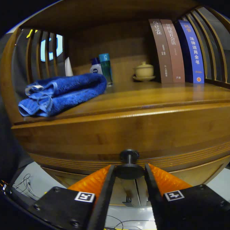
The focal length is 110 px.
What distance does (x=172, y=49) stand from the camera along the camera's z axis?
0.750 ft

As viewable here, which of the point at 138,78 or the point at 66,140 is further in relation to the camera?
the point at 138,78

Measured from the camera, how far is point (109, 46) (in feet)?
1.287

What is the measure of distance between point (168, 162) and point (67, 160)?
16.5 cm

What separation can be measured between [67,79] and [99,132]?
0.135 metres

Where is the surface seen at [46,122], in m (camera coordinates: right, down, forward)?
(-0.109, 0.011, 0.153)

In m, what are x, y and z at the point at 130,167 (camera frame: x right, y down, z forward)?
(0.015, 0.068, 0.112)

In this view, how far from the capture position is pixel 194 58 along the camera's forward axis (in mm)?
211

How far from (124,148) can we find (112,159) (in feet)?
0.103

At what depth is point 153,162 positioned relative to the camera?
0.139 m

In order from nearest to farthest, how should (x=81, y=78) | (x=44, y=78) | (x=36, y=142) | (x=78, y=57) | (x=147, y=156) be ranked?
(x=147, y=156), (x=36, y=142), (x=81, y=78), (x=44, y=78), (x=78, y=57)

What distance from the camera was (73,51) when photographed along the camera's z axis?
0.420m

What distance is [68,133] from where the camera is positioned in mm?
140

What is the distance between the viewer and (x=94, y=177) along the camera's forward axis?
101 mm

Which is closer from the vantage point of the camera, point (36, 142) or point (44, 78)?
point (36, 142)

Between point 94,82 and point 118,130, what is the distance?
16.9 centimetres

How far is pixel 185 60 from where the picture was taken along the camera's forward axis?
0.815 ft

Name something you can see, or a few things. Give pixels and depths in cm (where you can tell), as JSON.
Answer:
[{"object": "countertop", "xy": [167, 93], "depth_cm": 16.4}, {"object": "dark round knob", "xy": [129, 155]}, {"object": "saucer", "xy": [144, 78], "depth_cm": 34.7}, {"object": "folded blue towel", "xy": [62, 93], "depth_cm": 18.1}]
